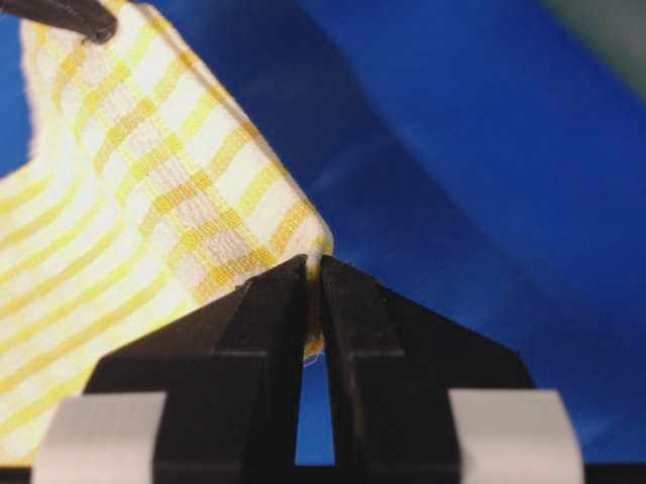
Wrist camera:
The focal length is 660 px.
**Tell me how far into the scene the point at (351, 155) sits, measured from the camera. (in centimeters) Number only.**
25

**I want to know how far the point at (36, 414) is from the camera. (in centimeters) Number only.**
22

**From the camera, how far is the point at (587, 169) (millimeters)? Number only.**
240

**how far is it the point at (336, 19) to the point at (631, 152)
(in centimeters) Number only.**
13

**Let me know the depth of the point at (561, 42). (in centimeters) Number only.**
26

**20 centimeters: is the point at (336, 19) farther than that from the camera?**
Yes.

